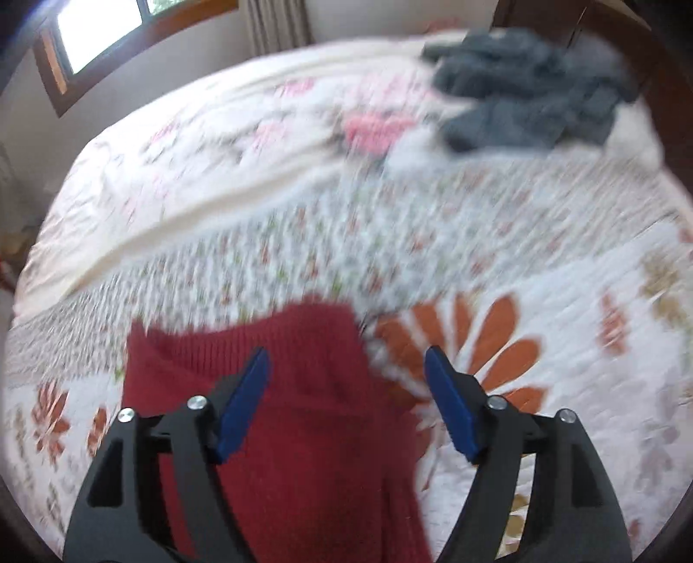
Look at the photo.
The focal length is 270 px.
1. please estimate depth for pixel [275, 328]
21.0 cm
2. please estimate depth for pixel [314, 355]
19.2 cm
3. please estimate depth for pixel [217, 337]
21.6 cm
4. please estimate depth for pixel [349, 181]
27.6 cm
